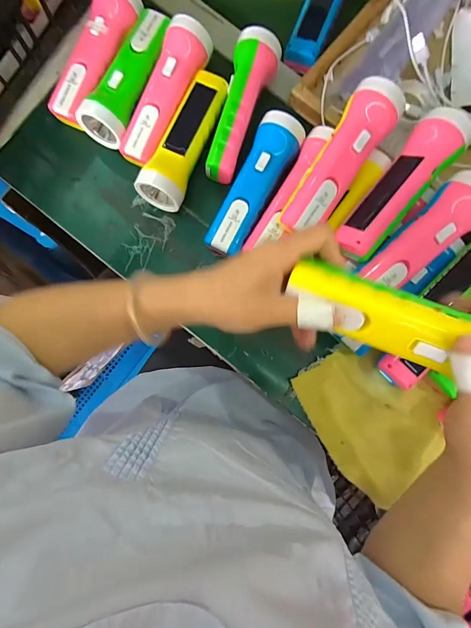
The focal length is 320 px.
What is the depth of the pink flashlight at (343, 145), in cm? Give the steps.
Edge pixels: (391, 80), (302, 229)
Physical size ≈ 17.7 cm
Size in pixels = √((391 - 302)² + (229 - 80)²) = 174 px
Depth = focal length × physical size / size in pixels = 320 × 17.7 / 174 = 32.6 cm
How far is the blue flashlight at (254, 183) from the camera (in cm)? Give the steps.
Edge pixels: (290, 114), (222, 254)
Physical size ≈ 17.8 cm
Size in pixels = √((290 - 222)² + (254 - 114)²) = 156 px
Depth = focal length × physical size / size in pixels = 320 × 17.8 / 156 = 36.5 cm
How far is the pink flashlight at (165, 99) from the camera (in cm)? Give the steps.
Edge pixels: (196, 20), (136, 165)
Physical size ≈ 18.2 cm
Size in pixels = √((196 - 136)² + (165 - 20)²) = 157 px
Depth = focal length × physical size / size in pixels = 320 × 18.2 / 157 = 37.1 cm
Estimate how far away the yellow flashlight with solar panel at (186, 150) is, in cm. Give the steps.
Edge pixels: (210, 71), (152, 206)
Physical size ≈ 17.0 cm
Size in pixels = √((210 - 152)² + (206 - 71)²) = 147 px
Depth = focal length × physical size / size in pixels = 320 × 17.0 / 147 = 37.0 cm
